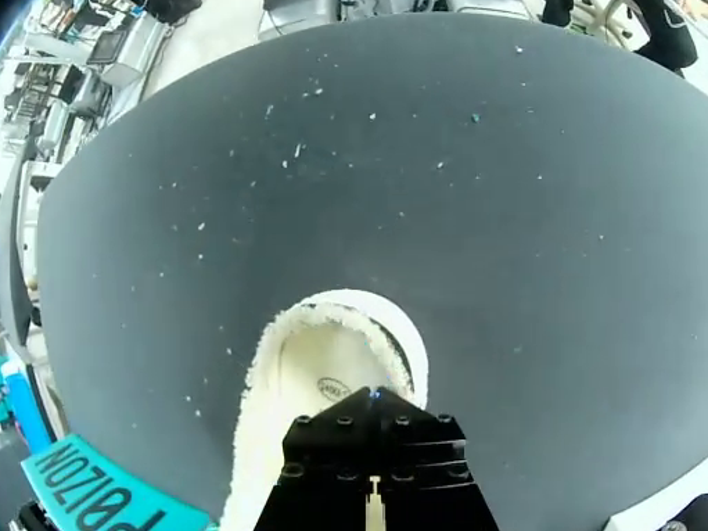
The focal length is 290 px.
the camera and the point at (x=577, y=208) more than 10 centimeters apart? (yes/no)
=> Yes.
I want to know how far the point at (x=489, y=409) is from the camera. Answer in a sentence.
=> The estimated depth of the point at (x=489, y=409) from the camera is 13.1 centimeters.
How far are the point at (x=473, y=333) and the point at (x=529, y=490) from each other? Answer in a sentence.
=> The point at (x=529, y=490) lies at a distance from the point at (x=473, y=333) of about 12.6 centimeters.
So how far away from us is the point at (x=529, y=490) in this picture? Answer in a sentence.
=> The distance between the lens and the point at (x=529, y=490) is 12.3 centimeters.
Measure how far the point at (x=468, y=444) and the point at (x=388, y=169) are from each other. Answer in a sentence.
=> Measured point to point, the point at (x=468, y=444) and the point at (x=388, y=169) are 15.5 centimeters apart.
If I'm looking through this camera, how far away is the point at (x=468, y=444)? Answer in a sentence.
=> The camera is separated from the point at (x=468, y=444) by 13.3 centimeters.
